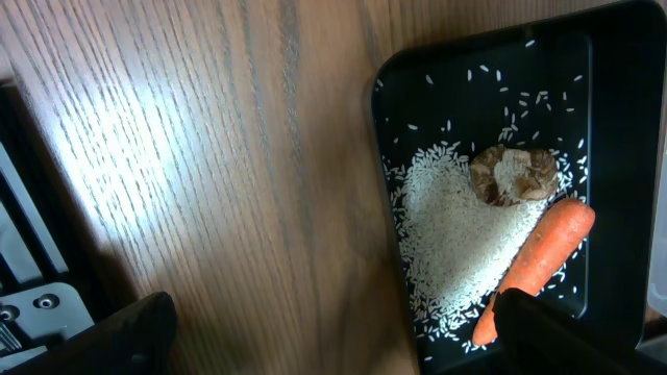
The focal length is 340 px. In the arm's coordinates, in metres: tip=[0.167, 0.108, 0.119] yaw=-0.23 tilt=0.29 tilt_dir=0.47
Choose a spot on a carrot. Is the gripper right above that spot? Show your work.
Carrot: at (559, 233)
Where the gripper would land: (289, 187)
Gap right in the image ≈ 0.188 m
Gap up in the image ≈ -0.036 m
Image right, in the arm's axes = (cos(yaw), sin(yaw)) = (cos(-0.23), sin(-0.23)) = (0.974, -0.228)
Image up, in the arm's axes = (-sin(yaw), cos(yaw)) = (0.228, 0.974)
Move = gap right × image right + gap up × image up = 0.188 × (0.974, -0.228) + (-0.036) × (0.228, 0.974) = (0.175, -0.078) m
Target = tip + move = (0.167, 0.108) + (0.175, -0.078) = (0.342, 0.030) m
Distance to move = √(0.175² + (-0.078)²) = 0.192 m
Lined up (within 0.02 m)? 0.192 ≥ 0.02, so no
